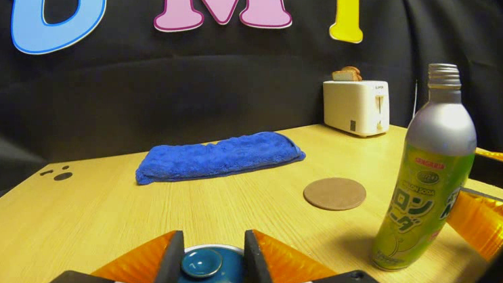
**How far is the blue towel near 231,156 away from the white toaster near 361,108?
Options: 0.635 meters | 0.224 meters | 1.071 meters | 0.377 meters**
0.377 meters

